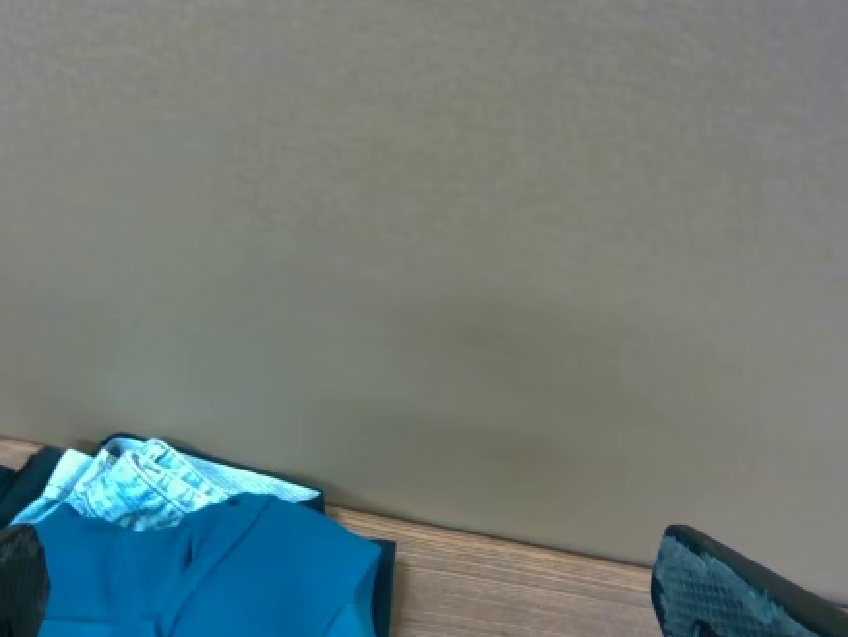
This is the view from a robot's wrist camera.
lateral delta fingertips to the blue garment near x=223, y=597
Maybe 6.7 centimetres to the left.
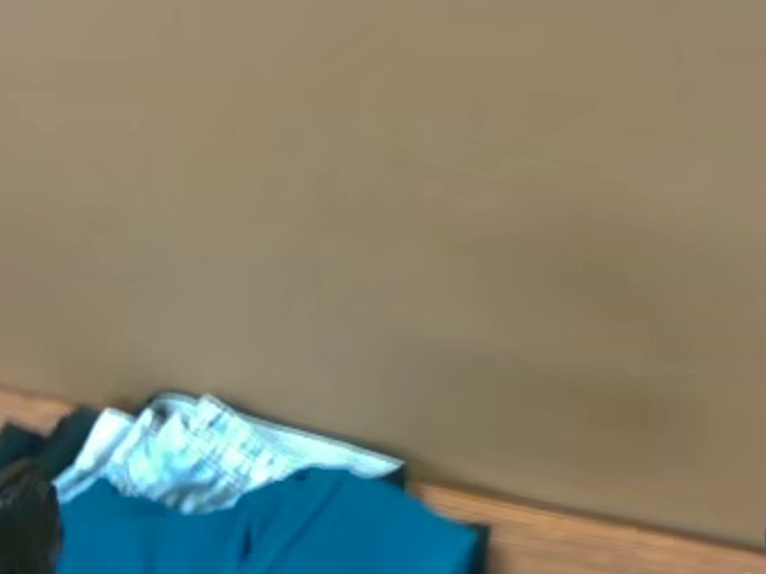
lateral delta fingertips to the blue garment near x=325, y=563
Maybe 4.3 centimetres to the left.
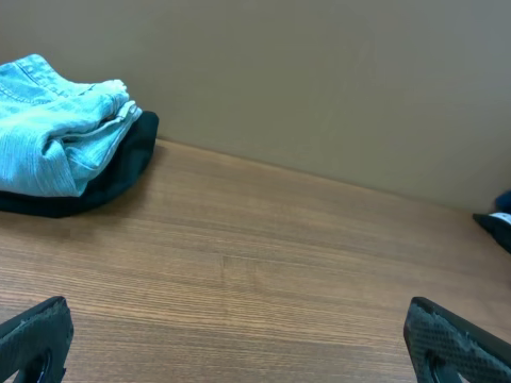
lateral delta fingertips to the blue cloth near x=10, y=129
Maybe 20.1 centimetres to the left.
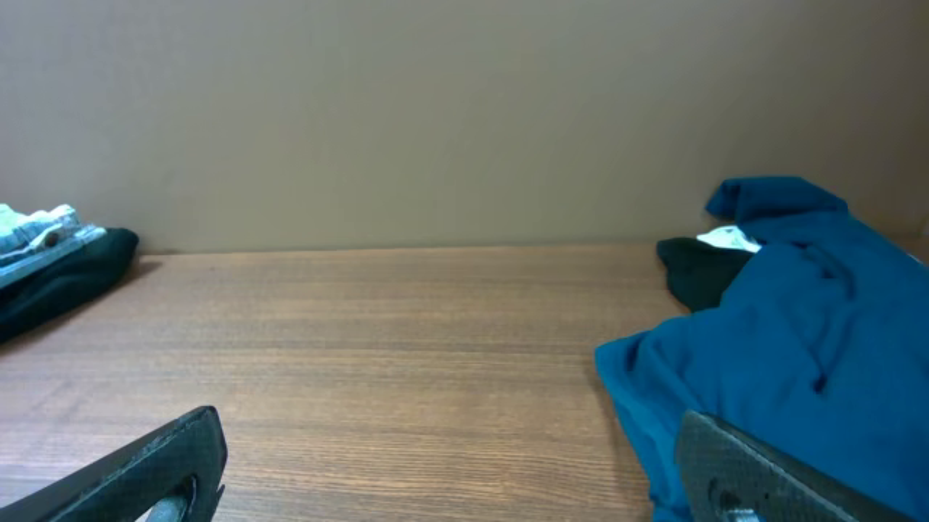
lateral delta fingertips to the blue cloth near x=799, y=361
Maybe 24.8 centimetres to the right.
